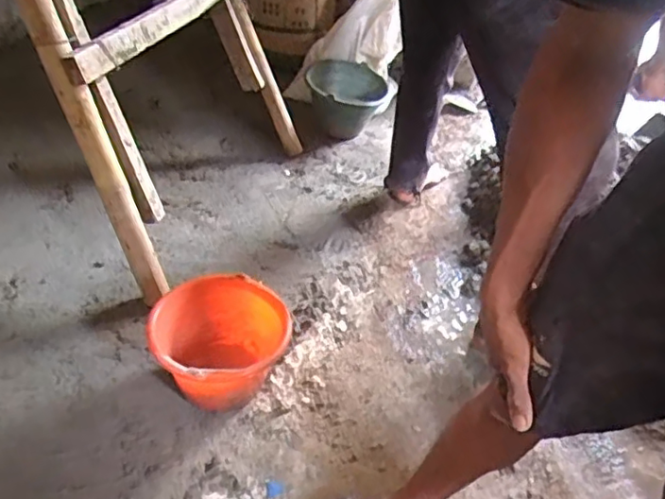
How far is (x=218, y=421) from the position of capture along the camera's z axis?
3.732ft

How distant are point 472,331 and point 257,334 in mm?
497

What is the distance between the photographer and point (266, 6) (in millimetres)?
2100

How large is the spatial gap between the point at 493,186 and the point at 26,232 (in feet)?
3.989

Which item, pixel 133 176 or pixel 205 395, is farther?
pixel 133 176

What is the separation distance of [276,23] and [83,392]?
1.467 metres

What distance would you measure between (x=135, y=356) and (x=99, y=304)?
189 mm

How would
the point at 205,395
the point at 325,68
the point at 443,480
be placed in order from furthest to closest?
1. the point at 325,68
2. the point at 205,395
3. the point at 443,480

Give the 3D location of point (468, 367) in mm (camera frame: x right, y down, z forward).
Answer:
(289, 251, 1307)

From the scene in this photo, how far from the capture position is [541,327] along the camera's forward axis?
596 mm

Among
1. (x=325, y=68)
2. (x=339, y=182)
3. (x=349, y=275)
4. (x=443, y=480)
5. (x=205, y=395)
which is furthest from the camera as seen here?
(x=325, y=68)

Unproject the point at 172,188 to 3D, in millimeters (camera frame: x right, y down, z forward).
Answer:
(-448, -171, 1715)

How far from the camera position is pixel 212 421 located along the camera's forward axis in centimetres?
113.8

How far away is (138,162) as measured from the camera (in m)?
1.258

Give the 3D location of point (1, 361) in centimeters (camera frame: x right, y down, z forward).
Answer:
(-64.3, 21.7, 119.0)

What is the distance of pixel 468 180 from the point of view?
187.3 centimetres

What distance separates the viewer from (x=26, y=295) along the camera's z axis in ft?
4.398

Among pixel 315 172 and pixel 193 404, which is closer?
pixel 193 404

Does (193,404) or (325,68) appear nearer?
(193,404)

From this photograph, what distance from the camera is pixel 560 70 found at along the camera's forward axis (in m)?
0.437

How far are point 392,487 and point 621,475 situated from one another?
0.446 meters

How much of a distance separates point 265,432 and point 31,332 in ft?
1.756

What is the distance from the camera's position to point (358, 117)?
1992mm
